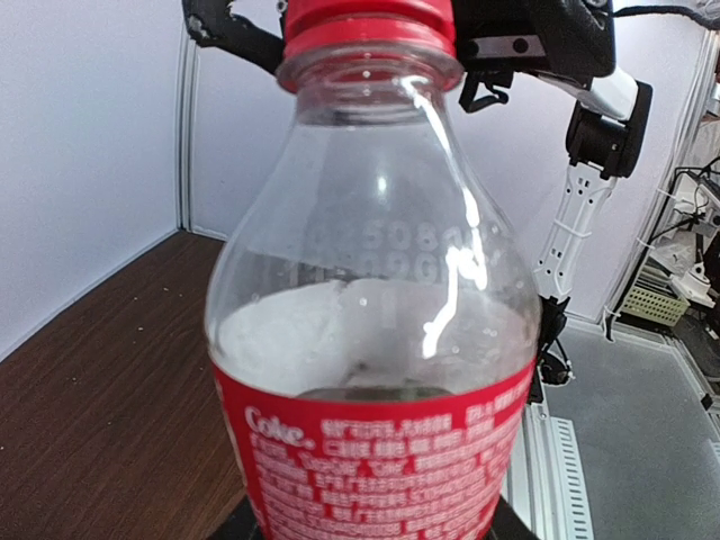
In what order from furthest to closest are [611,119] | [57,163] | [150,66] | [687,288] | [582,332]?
[687,288] > [582,332] > [150,66] > [57,163] > [611,119]

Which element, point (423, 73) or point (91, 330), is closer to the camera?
point (423, 73)

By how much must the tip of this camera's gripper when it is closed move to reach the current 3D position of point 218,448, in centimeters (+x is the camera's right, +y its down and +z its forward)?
(-17.1, 13.5, 28.2)

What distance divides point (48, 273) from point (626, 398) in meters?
1.016

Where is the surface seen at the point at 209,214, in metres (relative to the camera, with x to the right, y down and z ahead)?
(-0.380, -0.160, 0.836)

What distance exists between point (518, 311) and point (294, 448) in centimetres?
4.0

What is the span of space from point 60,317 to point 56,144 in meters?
0.280

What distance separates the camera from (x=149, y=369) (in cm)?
44.5

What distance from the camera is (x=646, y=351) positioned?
690mm

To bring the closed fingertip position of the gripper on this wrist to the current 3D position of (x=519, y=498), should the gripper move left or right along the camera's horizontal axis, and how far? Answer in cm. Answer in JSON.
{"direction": "right", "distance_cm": 17.5}

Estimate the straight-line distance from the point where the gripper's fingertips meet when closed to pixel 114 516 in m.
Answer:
0.359

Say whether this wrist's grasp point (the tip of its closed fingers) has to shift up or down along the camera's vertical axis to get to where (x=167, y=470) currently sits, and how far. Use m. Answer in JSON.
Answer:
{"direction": "down", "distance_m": 0.151}

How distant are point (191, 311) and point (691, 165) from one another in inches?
37.67

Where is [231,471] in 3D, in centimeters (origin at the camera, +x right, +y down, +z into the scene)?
(-14.9, 20.5, 35.4)

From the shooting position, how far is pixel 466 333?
0.168 feet

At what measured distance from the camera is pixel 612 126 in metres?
0.370

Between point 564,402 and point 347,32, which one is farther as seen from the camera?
point 564,402

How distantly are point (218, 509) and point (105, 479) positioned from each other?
0.434 feet

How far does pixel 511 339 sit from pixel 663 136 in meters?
0.786

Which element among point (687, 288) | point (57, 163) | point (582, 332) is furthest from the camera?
point (687, 288)

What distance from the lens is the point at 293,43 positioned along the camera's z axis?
0.208 ft

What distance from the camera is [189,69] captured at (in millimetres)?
665

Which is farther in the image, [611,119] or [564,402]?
[564,402]

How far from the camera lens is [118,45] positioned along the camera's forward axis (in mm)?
475

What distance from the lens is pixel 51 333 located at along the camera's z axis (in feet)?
1.454

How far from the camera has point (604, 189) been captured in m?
0.403

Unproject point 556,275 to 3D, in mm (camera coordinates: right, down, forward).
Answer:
(254, -9, 473)
